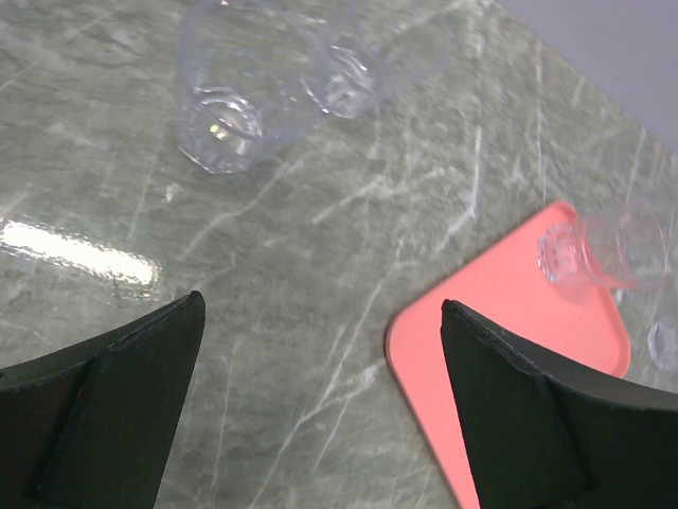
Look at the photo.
Would you say the spot at pixel (212, 372) lies more than 0.4 m from where the camera is? No.
Which one's further back, the spot at pixel (664, 227) or the spot at pixel (218, 200)? Answer in a sentence. My answer is the spot at pixel (664, 227).
the spot at pixel (156, 373) or the spot at pixel (351, 117) nearer to camera
Answer in a sentence. The spot at pixel (156, 373) is closer to the camera.
What is the depth value of the spot at pixel (170, 493)? Tell me briefly. Estimated at 0.257 m.
distance from the spot at pixel (218, 200) to the spot at pixel (351, 117)? Tell me briefly. About 0.141 m.
